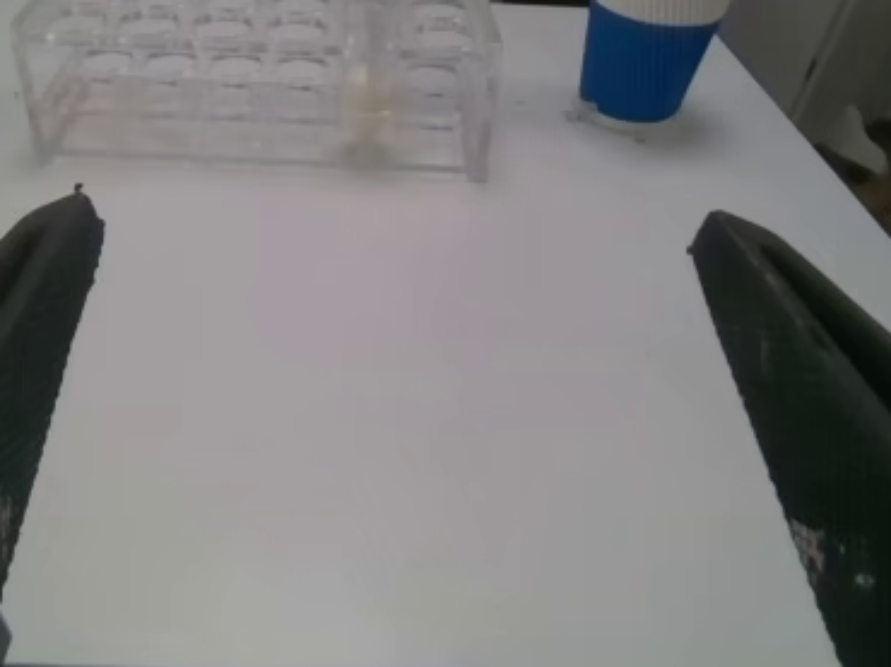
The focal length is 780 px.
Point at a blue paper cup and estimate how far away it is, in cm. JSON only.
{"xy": [656, 18], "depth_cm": 40.9}
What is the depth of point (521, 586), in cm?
24.4
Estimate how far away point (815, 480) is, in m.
0.088
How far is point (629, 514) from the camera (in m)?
0.264
